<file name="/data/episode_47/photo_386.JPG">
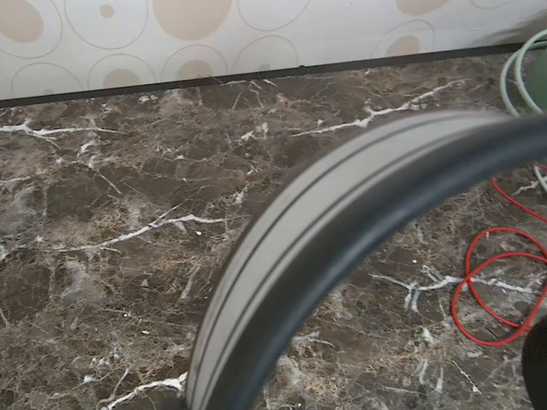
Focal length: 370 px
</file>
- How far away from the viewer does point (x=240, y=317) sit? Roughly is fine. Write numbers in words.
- seven centimetres
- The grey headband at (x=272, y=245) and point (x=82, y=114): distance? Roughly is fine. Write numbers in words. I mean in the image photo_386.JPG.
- fifty centimetres
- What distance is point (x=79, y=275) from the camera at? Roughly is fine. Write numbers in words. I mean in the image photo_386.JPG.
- thirty-eight centimetres
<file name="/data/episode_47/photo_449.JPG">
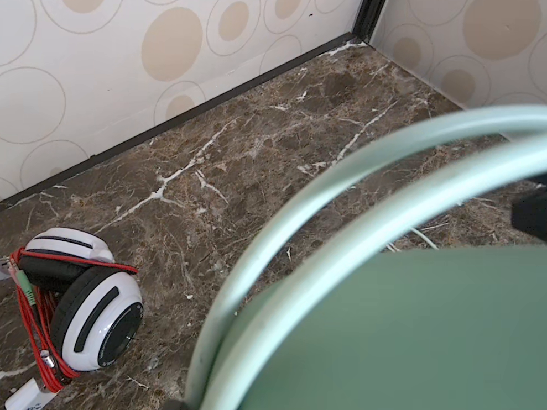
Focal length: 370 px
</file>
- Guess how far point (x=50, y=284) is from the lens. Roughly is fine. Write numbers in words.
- thirty-three centimetres
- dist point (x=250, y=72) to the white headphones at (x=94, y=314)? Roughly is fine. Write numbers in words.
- fifty-one centimetres
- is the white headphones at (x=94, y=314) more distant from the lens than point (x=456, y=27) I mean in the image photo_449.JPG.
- no
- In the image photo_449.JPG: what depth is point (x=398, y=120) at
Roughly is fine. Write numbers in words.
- sixty-five centimetres
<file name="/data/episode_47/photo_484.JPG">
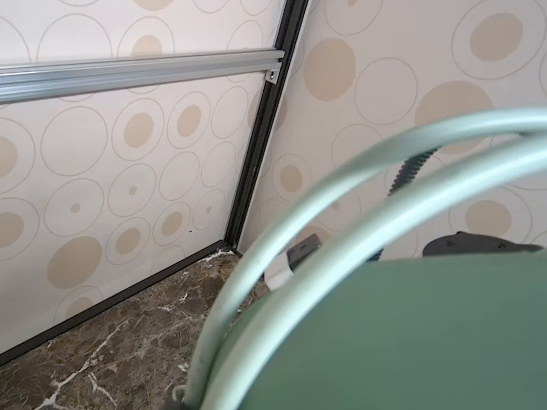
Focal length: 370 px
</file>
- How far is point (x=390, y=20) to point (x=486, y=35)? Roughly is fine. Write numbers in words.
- fourteen centimetres
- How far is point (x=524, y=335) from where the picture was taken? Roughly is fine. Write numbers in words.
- seven centimetres
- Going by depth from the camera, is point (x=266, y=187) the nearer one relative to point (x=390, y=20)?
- no
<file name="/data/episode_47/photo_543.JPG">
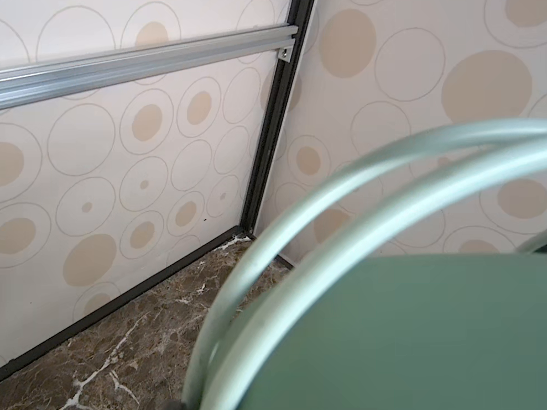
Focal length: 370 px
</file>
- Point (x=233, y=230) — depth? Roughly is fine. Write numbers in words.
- ninety-two centimetres
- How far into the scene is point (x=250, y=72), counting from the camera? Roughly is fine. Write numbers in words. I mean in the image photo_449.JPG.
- sixty-eight centimetres
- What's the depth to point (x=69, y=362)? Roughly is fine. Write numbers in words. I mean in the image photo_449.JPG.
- thirty-one centimetres
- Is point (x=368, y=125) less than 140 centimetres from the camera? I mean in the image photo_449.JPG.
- yes
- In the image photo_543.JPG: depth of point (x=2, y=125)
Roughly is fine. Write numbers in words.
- thirty-eight centimetres
